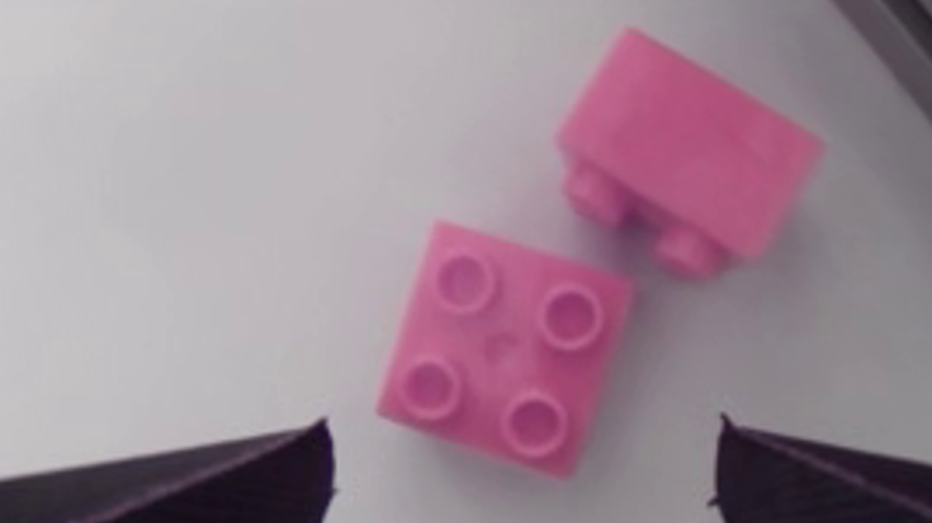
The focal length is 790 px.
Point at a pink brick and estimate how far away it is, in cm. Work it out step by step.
Pixel: (507, 351)
Edges: (471, 449), (537, 252)
Apparent span = sqrt((537 - 471)^2 + (449 - 252)^2) = 208 px
True span: about 3.2 cm
Distance from the camera = focal length * true span / apparent span = 790 * 3.2 / 208 = 12.2 cm
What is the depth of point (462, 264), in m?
0.121
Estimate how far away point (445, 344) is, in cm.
11.9
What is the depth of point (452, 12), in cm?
13.9
